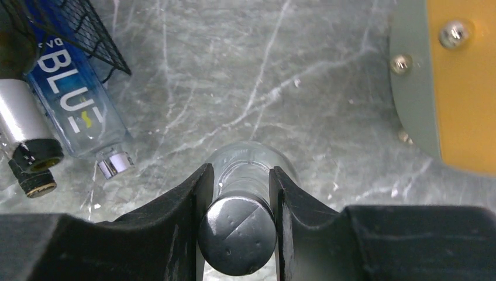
The separation between the fingertips and the small bottle at (x=236, y=232) measures 5.3 cm.
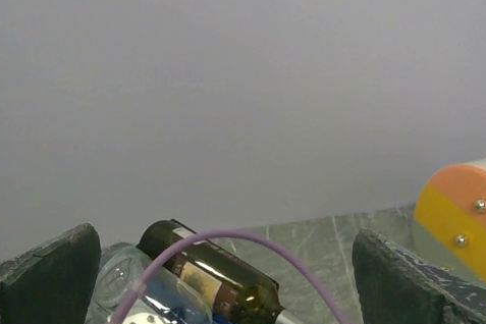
The separation between the fingertips and the dark bottle at (x=239, y=290) measures 42.2 cm.
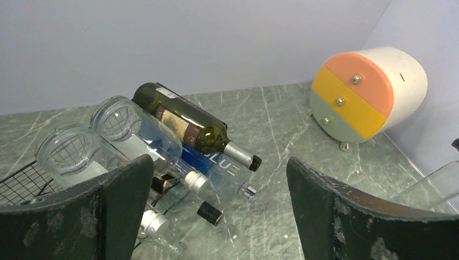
The separation between the fingertips and the small bottle at (x=198, y=127) measures 29.5 cm.
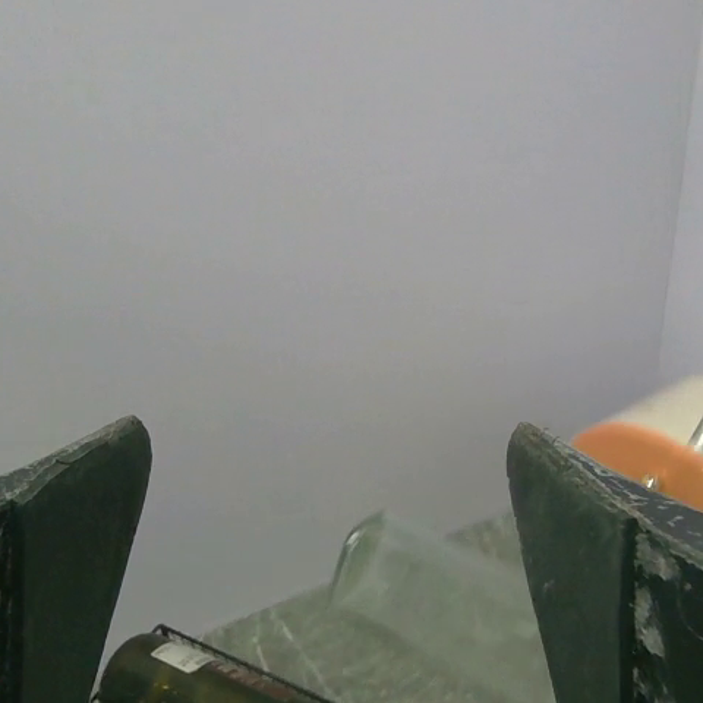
The separation between the fingertips and the small bottle at (x=158, y=672) measures 44.9 cm.
